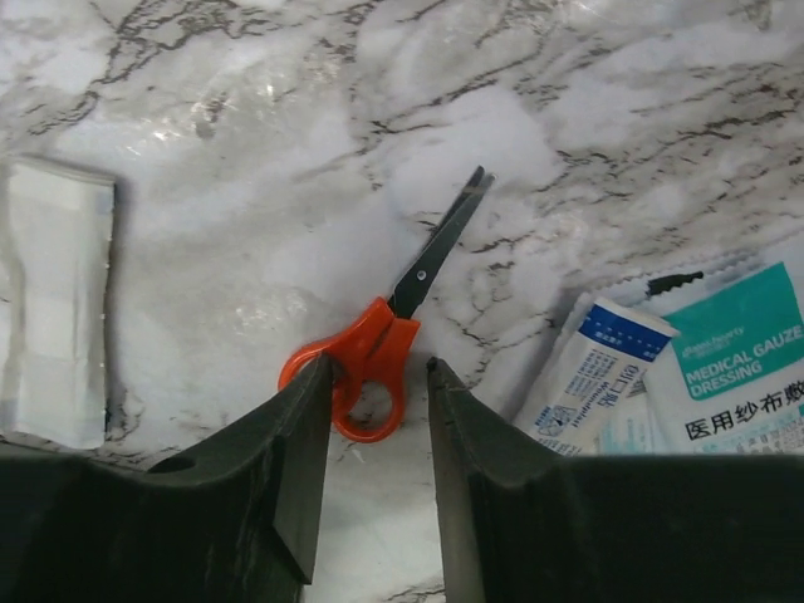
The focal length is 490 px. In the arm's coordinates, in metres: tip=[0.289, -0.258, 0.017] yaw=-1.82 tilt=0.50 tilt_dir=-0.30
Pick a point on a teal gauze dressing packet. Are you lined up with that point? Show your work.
Teal gauze dressing packet: at (724, 386)
Spot straight below the gripper: (384, 369)
Error right in the image ≈ 0.102 m
Error up in the image ≈ -0.004 m
Image right, in the arm's axes = (cos(yaw), sin(yaw)) = (cos(-1.82), sin(-1.82)) = (-0.247, -0.969)
Image up, in the arm's axes = (-sin(yaw), cos(yaw)) = (0.969, -0.247)
Move = error right * image right + error up * image up = 0.102 * (-0.247, -0.969) + (-0.004) * (0.969, -0.247) = (-0.029, -0.098) m
Target = tip + move = (0.289, -0.258) + (-0.029, -0.098) = (0.260, -0.356) m
Length of the move = sqrt((-0.029)^2 + (-0.098)^2) = 0.102 m
Lined up (within 0.02 m)? 0.102 >= 0.02, so no
